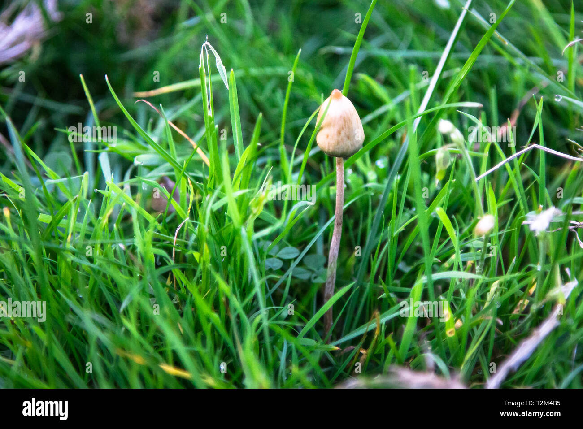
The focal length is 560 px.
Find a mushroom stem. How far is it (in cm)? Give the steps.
Position in the image: (334, 242)
Edges: (326, 335), (341, 158)
Span in the image = √((341 − 326)² + (335 − 158)²) = 178 px
True span ≈ 4.8 cm
Depth = focal length × true span ÷ span in the image = 560 × 4.8 ÷ 178 = 15.1 cm
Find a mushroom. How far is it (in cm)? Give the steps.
Position in the image: (340, 147)
Edges: (326, 334), (340, 93)
Span in the image = √((340 − 326)² + (334 − 93)²) = 241 px
True span ≈ 6.0 cm
Depth = focal length × true span ÷ span in the image = 560 × 6.0 ÷ 241 = 13.9 cm
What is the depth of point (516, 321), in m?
0.154
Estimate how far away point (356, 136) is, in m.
0.138
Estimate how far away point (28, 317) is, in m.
0.141
